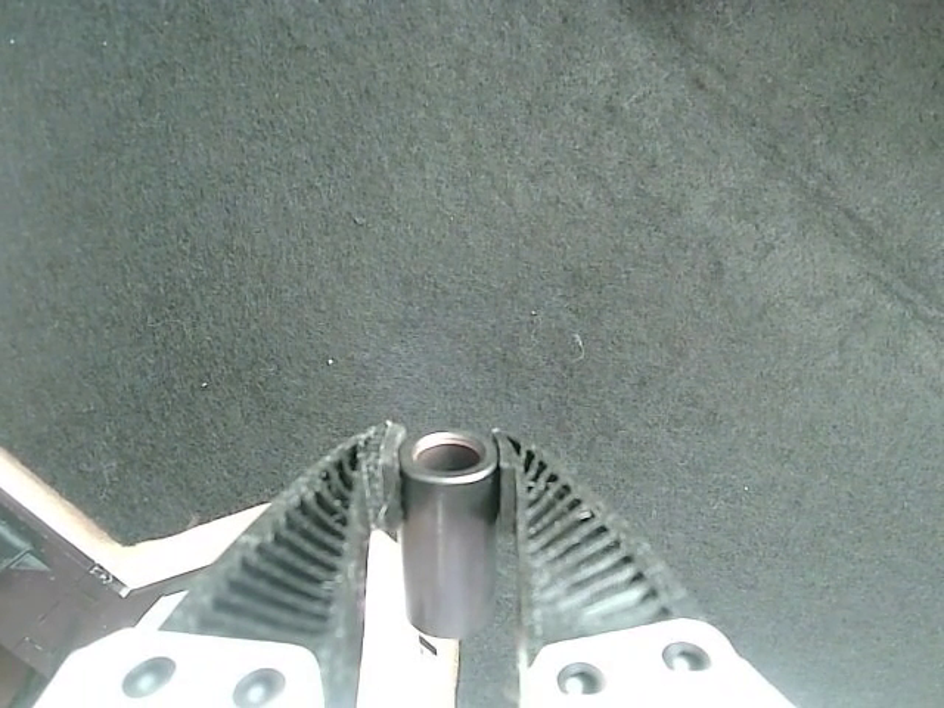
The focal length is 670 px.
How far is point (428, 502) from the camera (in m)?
0.119
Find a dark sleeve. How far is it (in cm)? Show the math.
Position in the image: (447, 546)
Edges: (449, 432), (449, 637)
Apparent size = 637 - 432 = 205 px
Real size ≈ 4.1 cm
Distance = focal length · real size / apparent size = 670 · 4.1 / 205 = 13.4 cm
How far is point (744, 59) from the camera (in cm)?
26.1
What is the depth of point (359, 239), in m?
0.238
